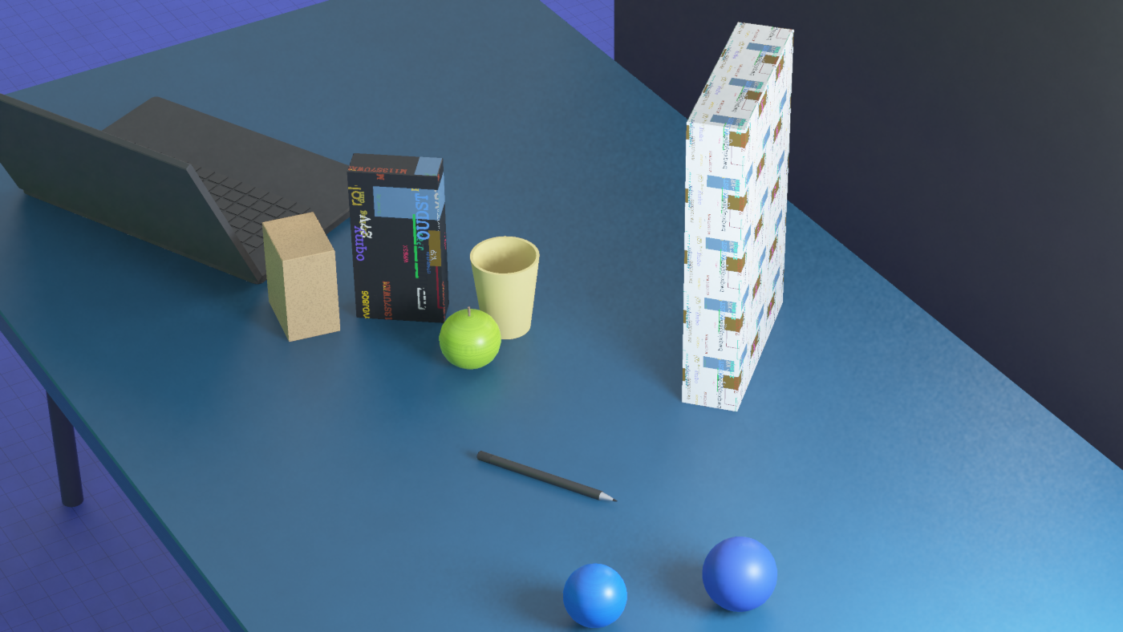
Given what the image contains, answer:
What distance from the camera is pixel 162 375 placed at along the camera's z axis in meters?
2.845

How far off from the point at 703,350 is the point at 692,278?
0.083 m

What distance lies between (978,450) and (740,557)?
340 millimetres

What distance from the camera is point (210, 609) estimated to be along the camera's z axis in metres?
3.475

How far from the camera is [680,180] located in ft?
10.265

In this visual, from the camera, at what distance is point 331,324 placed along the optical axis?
2895mm

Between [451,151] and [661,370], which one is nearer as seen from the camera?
[661,370]

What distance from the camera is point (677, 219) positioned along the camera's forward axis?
306.6 centimetres

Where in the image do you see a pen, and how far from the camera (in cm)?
[544, 476], 269.2 cm

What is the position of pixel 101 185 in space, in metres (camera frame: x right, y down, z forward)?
(-0.479, -0.136, 2.969)

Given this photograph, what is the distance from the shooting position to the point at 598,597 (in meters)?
2.492

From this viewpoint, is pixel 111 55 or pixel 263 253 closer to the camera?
pixel 263 253

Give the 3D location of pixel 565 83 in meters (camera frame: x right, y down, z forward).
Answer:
(0.005, -0.269, 3.303)

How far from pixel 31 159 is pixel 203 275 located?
0.734 ft

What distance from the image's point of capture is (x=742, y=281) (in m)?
2.702

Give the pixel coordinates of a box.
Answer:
[301,276]

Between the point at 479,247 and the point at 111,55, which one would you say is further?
the point at 111,55

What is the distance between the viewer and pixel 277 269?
9.407 ft

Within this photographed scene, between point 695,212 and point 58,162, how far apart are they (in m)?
0.726
